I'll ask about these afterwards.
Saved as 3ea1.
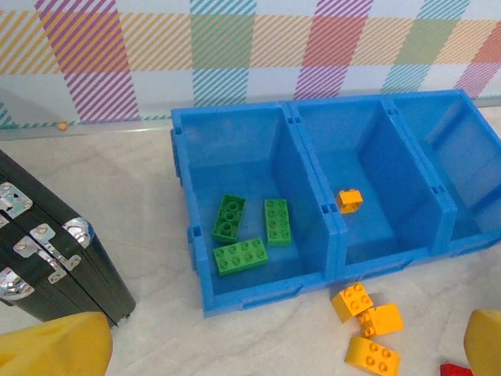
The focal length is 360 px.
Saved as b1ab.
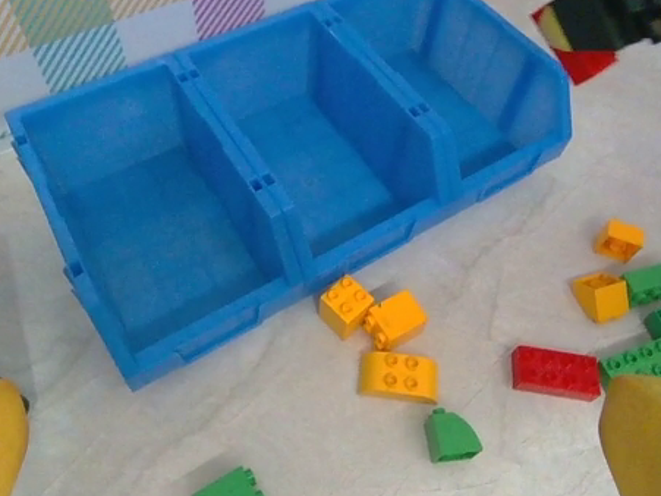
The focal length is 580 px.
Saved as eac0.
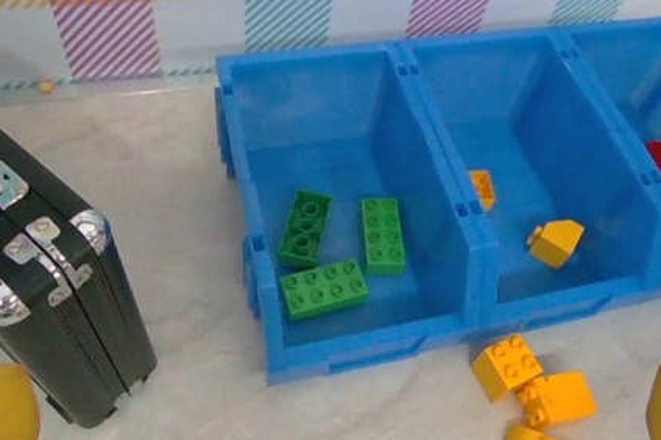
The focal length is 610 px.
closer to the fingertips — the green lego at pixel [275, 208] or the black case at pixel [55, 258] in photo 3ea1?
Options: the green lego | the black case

the black case

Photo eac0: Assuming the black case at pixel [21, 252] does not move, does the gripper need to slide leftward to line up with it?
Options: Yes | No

Yes

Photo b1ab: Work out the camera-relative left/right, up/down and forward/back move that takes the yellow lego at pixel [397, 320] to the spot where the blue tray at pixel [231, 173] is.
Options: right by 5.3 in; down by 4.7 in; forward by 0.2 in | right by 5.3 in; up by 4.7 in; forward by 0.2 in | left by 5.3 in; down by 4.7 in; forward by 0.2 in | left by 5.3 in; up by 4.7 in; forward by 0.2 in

left by 5.3 in; up by 4.7 in; forward by 0.2 in

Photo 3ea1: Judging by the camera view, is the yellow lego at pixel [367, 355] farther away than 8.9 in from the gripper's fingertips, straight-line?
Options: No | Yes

Yes

